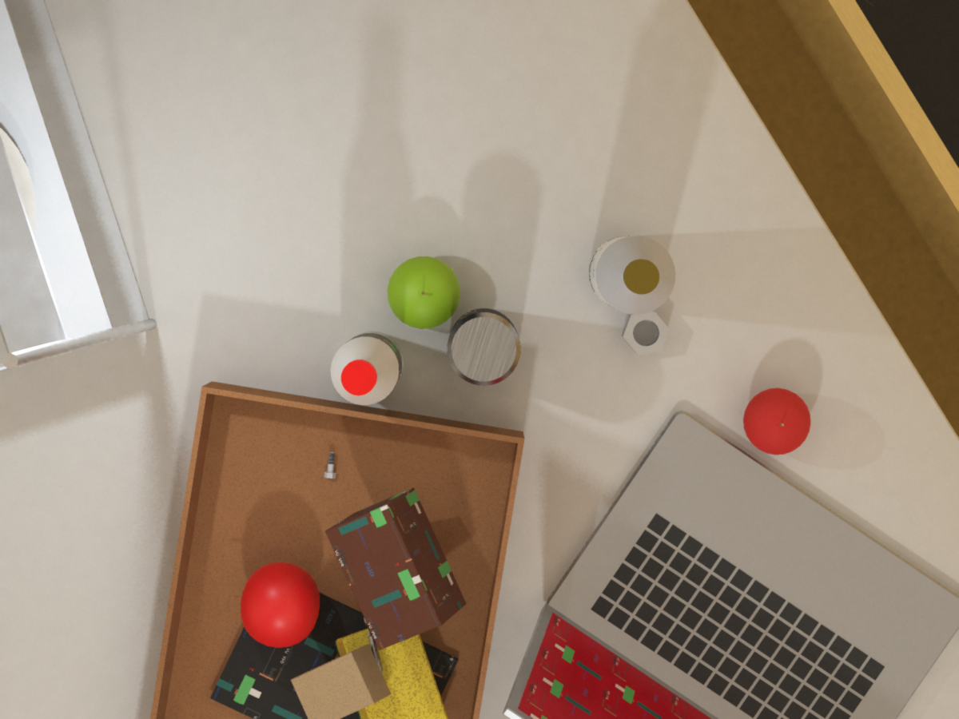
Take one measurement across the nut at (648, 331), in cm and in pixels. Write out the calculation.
Physical size ~ 4.4 cm
Opposite edges: (622, 336), (668, 329)
Apparent size = sqrt((668 - 622)**2 + (336 - 329)**2) = 47 px
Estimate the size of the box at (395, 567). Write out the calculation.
Physical size ~ 12.3 cm
Opposite edges: (368, 507), (424, 631)
Apparent size = sqrt((424 - 368)**2 + (631 - 507)**2) = 136 px
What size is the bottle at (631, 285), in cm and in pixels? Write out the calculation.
Physical size ~ 6.8 cm
Opposite edges: (631, 236), (631, 314)
Apparent size = 314 - 236 = 78 px
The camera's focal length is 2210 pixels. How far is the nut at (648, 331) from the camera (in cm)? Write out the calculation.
Depth = focal length * physical size / apparent size = 2210 * 4.4 / 47 = 206.9 cm
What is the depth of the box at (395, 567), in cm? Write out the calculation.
Depth = focal length * physical size / apparent size = 2210 * 12.3 / 136 = 199.9 cm
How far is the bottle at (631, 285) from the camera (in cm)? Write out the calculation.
Depth = focal length * physical size / apparent size = 2210 * 6.8 / 78 = 192.7 cm
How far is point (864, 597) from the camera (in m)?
2.100
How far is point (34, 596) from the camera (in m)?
2.112
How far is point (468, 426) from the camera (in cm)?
206.4
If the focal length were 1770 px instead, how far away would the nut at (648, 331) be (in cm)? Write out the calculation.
Depth = focal length * physical size / apparent size = 1770 * 4.4 / 47 = 165.7 cm
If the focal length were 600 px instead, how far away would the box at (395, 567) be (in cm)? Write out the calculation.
Depth = focal length * physical size / apparent size = 600 * 12.3 / 136 = 54.3 cm
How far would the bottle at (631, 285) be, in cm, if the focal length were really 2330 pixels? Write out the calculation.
Depth = focal length * physical size / apparent size = 2330 * 6.8 / 78 = 203.1 cm
